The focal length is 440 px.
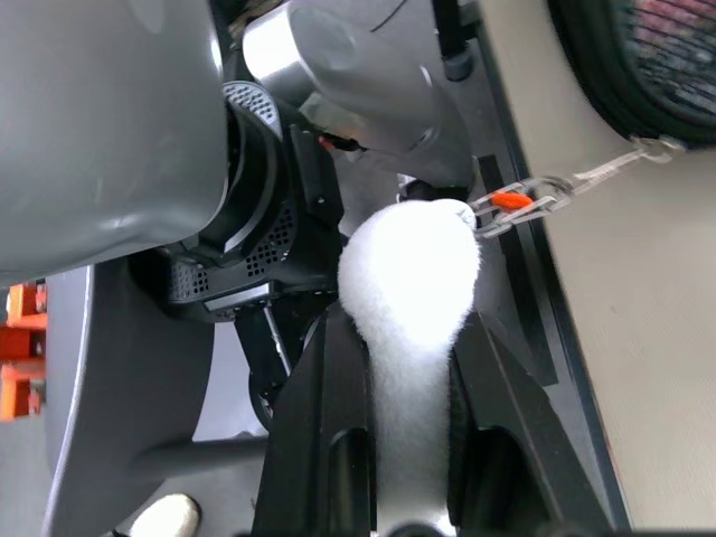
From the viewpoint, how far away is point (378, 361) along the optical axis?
7.1 cm

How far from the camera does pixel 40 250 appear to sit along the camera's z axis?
12.0 cm

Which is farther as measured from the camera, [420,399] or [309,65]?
[309,65]

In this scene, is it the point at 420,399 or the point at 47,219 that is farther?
the point at 47,219

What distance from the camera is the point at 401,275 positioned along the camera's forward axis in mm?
72

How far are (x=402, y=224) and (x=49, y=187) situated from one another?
3.57 inches

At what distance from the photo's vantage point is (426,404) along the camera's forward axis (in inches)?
2.79

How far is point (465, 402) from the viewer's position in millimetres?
64

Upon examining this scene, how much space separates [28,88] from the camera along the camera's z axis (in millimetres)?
101

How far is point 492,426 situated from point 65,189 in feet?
0.374

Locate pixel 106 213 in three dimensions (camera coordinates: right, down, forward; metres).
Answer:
(-0.068, -0.015, 0.122)

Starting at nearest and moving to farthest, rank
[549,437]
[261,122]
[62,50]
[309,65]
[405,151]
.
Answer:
[549,437]
[62,50]
[261,122]
[309,65]
[405,151]

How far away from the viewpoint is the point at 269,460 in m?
0.060

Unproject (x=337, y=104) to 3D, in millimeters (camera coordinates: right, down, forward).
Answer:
(-12, -130, 349)

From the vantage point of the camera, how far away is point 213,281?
0.226 meters

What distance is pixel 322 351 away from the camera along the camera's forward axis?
0.230 ft

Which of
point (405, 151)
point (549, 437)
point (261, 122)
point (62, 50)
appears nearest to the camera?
point (549, 437)

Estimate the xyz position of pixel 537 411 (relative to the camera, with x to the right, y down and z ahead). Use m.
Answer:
(0.027, 0.021, 0.063)

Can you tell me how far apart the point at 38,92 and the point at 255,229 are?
112 millimetres

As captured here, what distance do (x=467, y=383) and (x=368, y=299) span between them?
0.020 m

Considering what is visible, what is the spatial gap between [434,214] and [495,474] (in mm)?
44

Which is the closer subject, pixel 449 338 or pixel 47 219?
pixel 449 338
